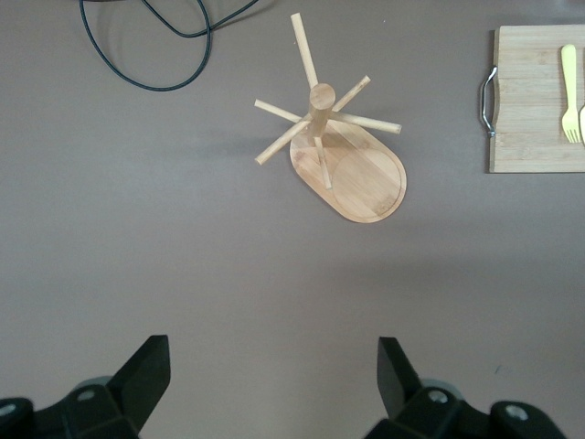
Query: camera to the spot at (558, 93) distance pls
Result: about 0.59 m
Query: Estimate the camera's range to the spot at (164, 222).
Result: about 0.63 m
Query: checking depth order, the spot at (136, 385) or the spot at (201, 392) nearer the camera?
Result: the spot at (136, 385)
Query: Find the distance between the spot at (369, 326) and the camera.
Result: about 0.64 m
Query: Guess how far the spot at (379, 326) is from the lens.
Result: about 0.64 m
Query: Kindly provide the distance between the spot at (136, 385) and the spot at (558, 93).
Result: about 0.73 m
